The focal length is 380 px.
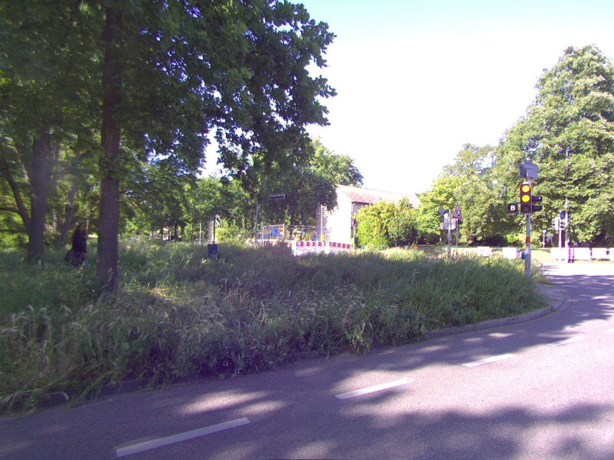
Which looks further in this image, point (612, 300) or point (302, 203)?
point (302, 203)

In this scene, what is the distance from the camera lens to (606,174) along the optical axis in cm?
2691

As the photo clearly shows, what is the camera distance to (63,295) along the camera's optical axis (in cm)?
554

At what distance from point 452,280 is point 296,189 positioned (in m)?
25.2

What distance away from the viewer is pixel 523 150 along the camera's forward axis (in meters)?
29.9

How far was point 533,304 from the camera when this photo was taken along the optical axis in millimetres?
8407

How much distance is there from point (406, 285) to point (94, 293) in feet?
17.3

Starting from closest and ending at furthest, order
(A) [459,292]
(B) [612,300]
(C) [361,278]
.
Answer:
(A) [459,292]
(C) [361,278]
(B) [612,300]

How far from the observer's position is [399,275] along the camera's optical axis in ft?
26.8

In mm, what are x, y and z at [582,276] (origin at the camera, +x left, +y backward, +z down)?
(-11394, -15545, 1834)

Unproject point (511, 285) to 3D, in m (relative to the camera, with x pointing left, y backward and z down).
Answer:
(-4.37, -8.02, 1.13)

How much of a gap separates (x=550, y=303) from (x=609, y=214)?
23.2 m

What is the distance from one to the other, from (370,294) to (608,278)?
13.3 meters

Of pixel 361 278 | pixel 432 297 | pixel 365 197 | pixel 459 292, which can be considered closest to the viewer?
pixel 432 297

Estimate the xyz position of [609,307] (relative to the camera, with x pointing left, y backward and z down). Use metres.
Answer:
(-6.82, -8.45, 1.67)

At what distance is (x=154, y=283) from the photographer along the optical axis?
23.5ft

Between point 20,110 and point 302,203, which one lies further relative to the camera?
point 302,203

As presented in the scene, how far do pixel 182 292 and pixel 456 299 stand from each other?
473 centimetres

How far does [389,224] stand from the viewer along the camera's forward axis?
4707 cm

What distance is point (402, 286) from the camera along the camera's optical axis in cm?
680

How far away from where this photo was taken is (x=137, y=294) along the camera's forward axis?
5.95m

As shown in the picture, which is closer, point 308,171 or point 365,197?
point 308,171

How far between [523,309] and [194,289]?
647 centimetres
